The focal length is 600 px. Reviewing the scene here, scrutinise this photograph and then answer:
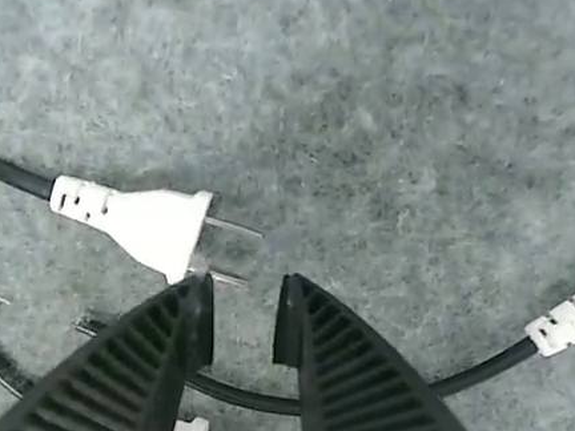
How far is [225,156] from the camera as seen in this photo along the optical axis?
0.521 ft

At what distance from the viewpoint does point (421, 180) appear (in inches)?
6.46

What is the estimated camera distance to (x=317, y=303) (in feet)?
0.41

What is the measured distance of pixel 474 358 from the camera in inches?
6.77

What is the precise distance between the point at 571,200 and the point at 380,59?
0.210 feet

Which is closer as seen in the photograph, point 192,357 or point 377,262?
point 192,357

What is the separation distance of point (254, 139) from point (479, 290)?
7.4 centimetres

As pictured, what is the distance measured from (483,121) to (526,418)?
8.3cm

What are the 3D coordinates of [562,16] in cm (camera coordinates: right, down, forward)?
(7.1, -5.2, 16.2)

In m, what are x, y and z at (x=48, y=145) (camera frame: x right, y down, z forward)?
(-0.063, -0.018, 0.154)

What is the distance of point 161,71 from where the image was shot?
0.507ft

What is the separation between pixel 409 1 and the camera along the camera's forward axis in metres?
0.16

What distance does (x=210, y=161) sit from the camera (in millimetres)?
158

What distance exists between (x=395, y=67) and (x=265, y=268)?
6.3cm

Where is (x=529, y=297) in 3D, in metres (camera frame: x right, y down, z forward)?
(0.065, 0.022, 0.171)

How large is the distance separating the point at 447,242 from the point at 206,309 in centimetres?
7.6

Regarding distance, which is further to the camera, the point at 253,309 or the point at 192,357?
the point at 253,309

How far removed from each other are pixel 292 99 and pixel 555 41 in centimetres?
7.0

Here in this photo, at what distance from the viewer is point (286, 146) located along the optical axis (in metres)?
0.16

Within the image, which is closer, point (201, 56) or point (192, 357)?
point (192, 357)

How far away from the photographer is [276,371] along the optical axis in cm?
16.7
